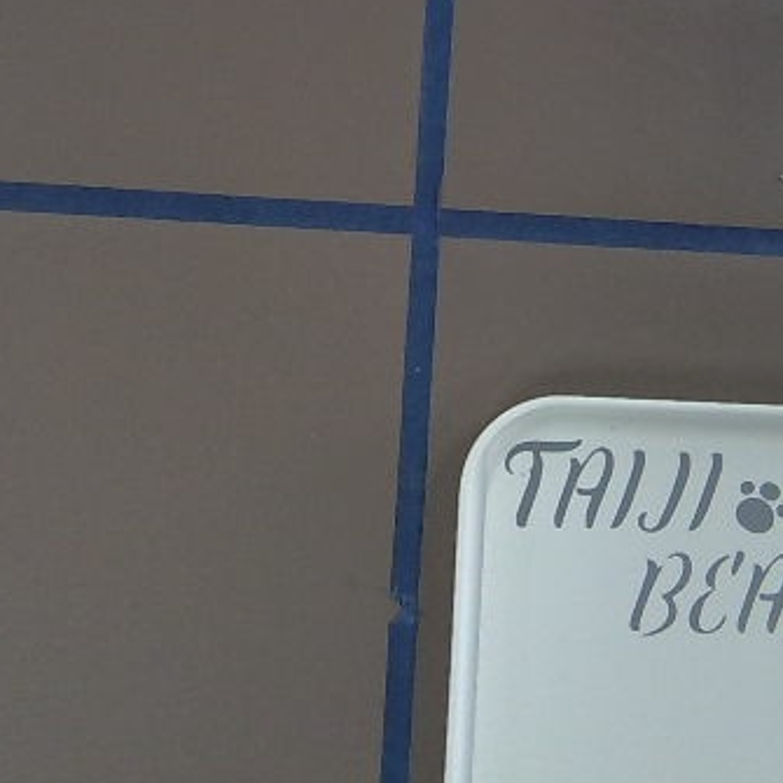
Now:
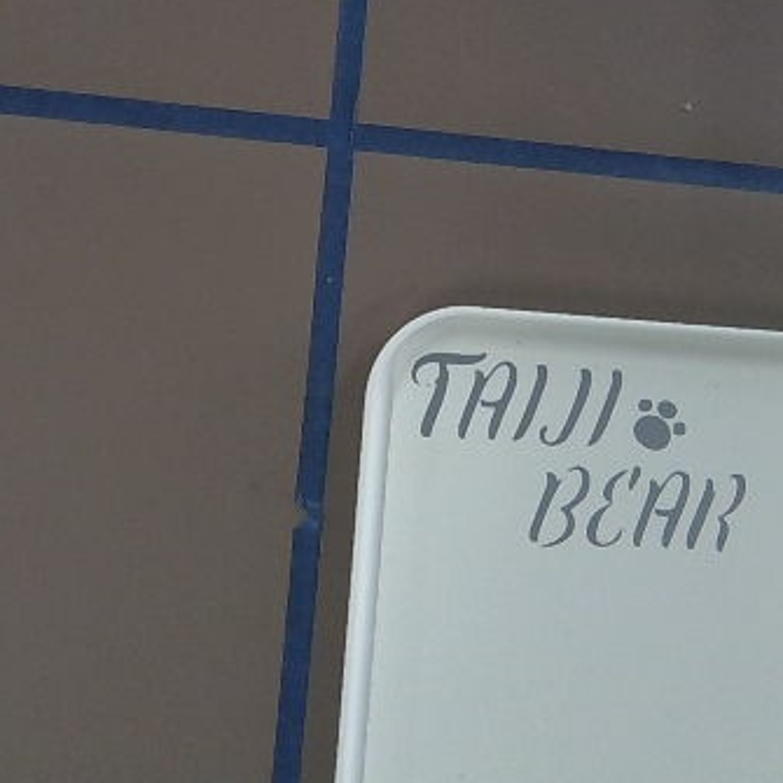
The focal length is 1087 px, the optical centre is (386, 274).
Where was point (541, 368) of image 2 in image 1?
[638, 453]
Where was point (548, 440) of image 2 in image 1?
[647, 527]
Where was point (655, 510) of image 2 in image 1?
[759, 595]
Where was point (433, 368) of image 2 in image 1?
[527, 456]
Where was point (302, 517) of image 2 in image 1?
[398, 612]
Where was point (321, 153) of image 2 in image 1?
[405, 240]
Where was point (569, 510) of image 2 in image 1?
[670, 598]
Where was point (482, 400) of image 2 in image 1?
[578, 488]
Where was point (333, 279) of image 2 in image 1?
[421, 369]
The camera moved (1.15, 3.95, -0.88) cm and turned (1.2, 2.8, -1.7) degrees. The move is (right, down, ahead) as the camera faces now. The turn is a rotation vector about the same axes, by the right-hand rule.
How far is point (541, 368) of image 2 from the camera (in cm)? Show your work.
In image 1: (638, 453)
Lens distortion: small
With the camera's turn undone = (638, 453) rotated by (-1.2, -2.8, 1.7) degrees = (578, 481)
Disparity in y = 481 - 368 = 113 px
Pixels from centre = 481 - 274 = 207 px
Depth = (focal length * move down - pixels from centre * move ahead) / disparity = (1087 * 3.95 - 207 * (-0.88)) / 113 = (4293.65 - (-182.16)) / 113 = 4475.81 / 113 = 39.6 cm
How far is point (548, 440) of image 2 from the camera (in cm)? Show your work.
In image 1: (647, 527)
Lens distortion: small
With the camera's turn undone = (647, 527) rotated by (-1.2, -2.8, 1.7) degrees = (585, 555)
Disparity in y = 555 - 440 = 115 px
Pixels from centre = 555 - 274 = 281 px
Depth = (focal length * move down - pixels from centre * move ahead) / disparity = (1087 * 3.95 - 281 * (-0.88)) / 115 = (4293.65 - (-247.28)) / 115 = 4540.93 / 115 = 39.5 cm
